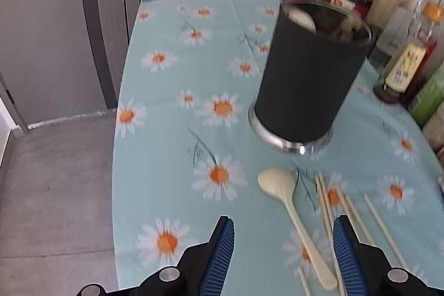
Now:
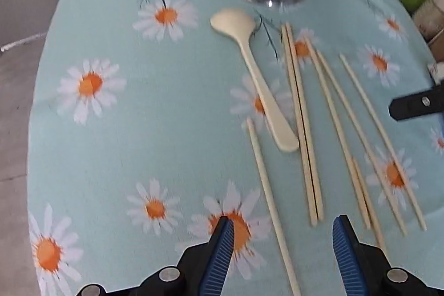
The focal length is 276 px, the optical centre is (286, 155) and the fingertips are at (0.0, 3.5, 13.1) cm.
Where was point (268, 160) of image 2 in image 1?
out of view
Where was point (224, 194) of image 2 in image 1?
out of view
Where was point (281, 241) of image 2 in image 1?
out of view
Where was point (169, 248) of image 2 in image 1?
out of view
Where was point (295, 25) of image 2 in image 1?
[325, 172]
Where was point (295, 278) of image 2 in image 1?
out of view
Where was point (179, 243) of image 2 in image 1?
out of view
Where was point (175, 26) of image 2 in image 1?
[229, 186]
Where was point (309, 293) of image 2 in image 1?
out of view
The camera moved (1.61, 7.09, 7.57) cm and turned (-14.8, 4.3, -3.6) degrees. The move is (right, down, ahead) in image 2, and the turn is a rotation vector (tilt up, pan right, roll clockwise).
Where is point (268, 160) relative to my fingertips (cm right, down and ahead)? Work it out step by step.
In image 1: out of view, so can't triangulate
Estimated depth ≈ 20.4 cm
Right of the camera = (x - centre x) * depth / focal length = (268 - 286) * 20.4 / 276 = -1.3 cm
Down from the camera = (y - centre y) * depth / focal length = (160 - 155) * 20.4 / 276 = 0.4 cm
Offset = (right, down, depth) - fingertips = (-1.3, 0.4, 20.4) - (0.0, 3.5, 13.1) = (-1.3, -3.1, 7.3) cm
Between the fingers? no
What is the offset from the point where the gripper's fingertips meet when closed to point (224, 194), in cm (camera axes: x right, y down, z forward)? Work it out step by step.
In image 1: out of view, so can't triangulate
Estimated depth ≈ 18.4 cm
Right of the camera ≈ -4.3 cm
Down from the camera ≈ 2.7 cm
Offset = (right, down, depth) - fingertips = (-4.3, 2.7, 18.4) - (0.0, 3.5, 13.1) = (-4.3, -0.8, 5.3) cm
Between the fingers? no
